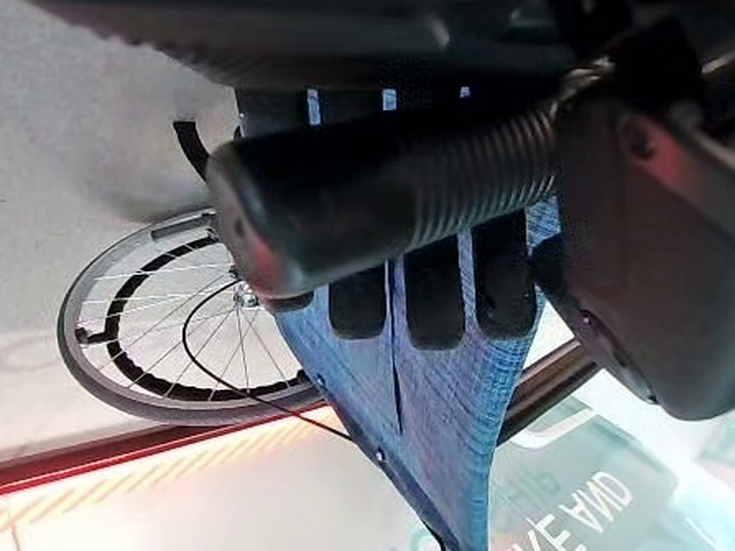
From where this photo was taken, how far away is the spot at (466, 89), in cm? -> The z-distance from the camera to the spot at (466, 89) is 8.3 centimeters.
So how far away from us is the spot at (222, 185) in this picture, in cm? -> The spot at (222, 185) sits 7.7 centimeters from the camera.
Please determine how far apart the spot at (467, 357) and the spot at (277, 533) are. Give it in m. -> The distance from the spot at (467, 357) to the spot at (277, 533) is 1.069 meters.
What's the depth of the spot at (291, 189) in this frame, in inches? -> From where the picture was taken, the spot at (291, 189) is about 2.9 inches away.
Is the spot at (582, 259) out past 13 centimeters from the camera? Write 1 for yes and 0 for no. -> 0
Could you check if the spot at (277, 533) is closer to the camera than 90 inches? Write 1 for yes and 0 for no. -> 1
